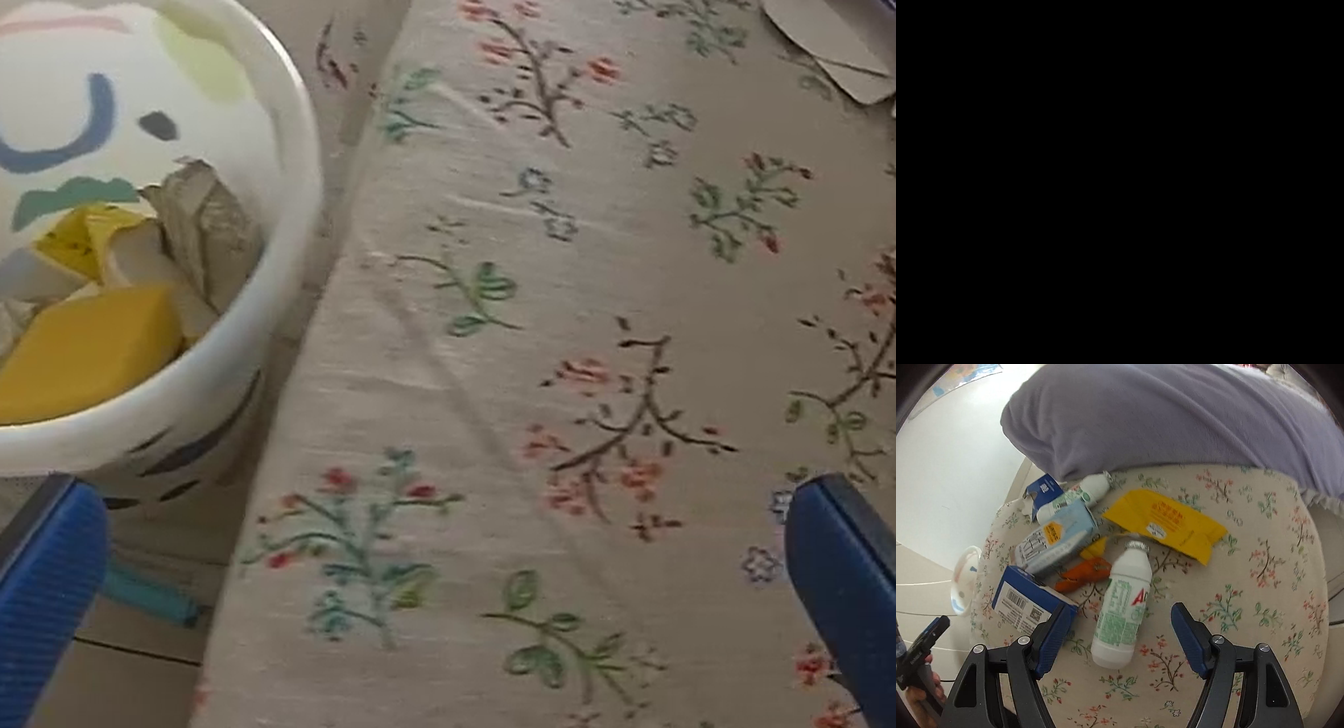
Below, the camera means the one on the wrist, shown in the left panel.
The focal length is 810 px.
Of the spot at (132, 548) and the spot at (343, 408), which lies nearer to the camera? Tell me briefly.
The spot at (343, 408) sits closer.
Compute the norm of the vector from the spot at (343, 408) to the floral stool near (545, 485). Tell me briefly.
Roughly 5.2 centimeters.
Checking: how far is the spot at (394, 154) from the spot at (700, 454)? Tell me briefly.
It's about 11.8 centimeters.
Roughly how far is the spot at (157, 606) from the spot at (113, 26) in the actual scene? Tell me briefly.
Around 25.5 centimeters, point to point.
